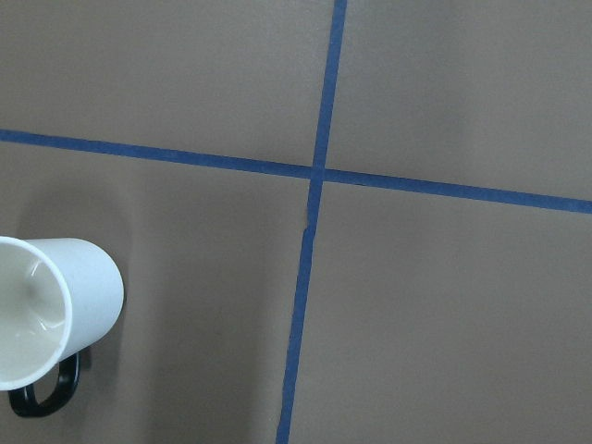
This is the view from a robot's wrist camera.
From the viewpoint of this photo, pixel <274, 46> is 343 mm away.
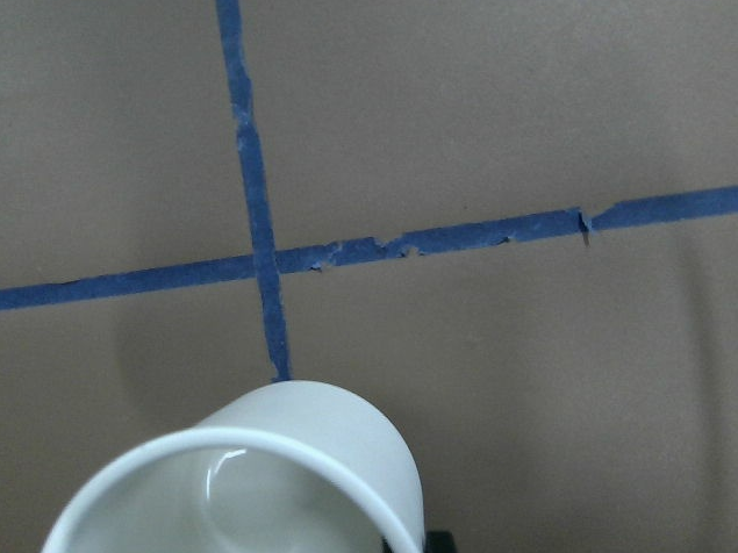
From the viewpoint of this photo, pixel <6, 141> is 240 mm away.
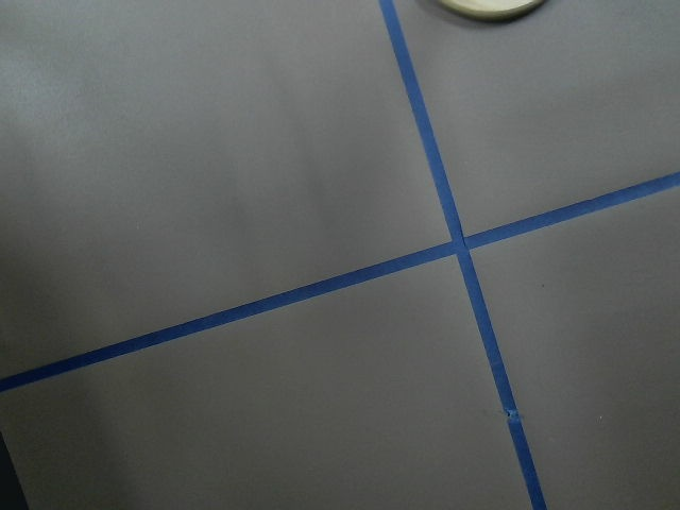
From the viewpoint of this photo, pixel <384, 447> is 381 mm away.
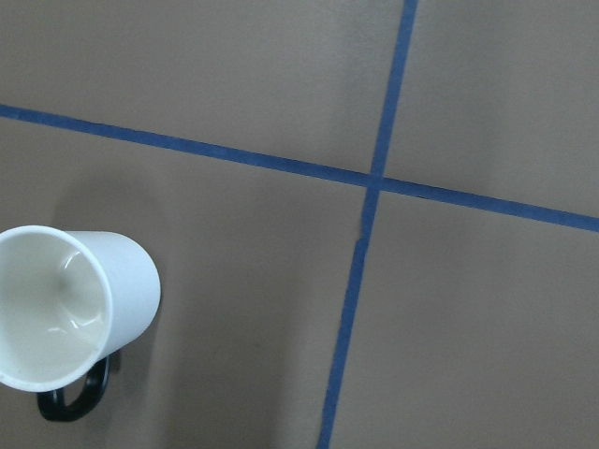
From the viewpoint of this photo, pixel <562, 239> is 312 mm away.
